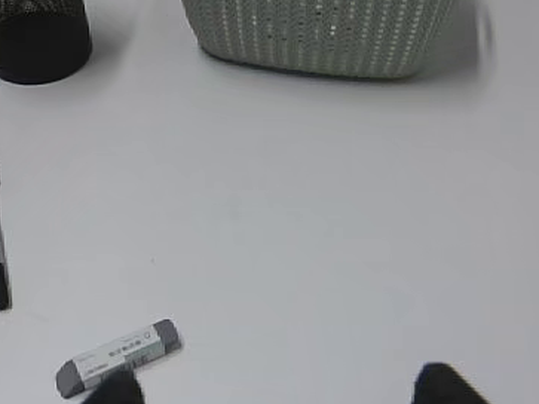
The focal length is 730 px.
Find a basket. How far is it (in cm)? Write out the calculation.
Position in the image: (334, 11)
Opposite edges: (186, 11), (452, 11)
Size in pixels = 452 - 186 = 266 px
Real size ≈ 17.7 cm
Depth = focal length * real size / size in pixels = 730 * 17.7 / 266 = 48.6 cm
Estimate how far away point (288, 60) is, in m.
0.508
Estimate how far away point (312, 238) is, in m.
0.431
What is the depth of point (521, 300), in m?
0.410
